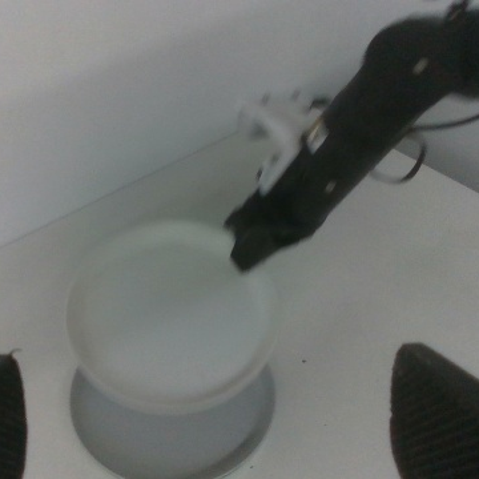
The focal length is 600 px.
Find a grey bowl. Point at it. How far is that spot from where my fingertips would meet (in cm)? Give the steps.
Where the fingertips would meet: pixel (213, 387), depth ≈ 11.9 cm
Grey bowl: pixel (160, 437), depth ≈ 53.1 cm
Ahead = object depth − fingertip depth = 53.1 − 11.9 = 41.2 cm
Right of the fingertips ≈ -3.4 cm
Down from the fingertips ≈ 14.3 cm
Straight-line distance = √(ahead² + right² + down²) = √(41.2² + (-3.4)² + 14.3²) = 43.7 cm
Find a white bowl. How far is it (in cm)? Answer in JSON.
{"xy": [166, 319], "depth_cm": 53.7}
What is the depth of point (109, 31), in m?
0.66
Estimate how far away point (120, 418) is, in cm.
54.4
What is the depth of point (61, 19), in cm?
61.1
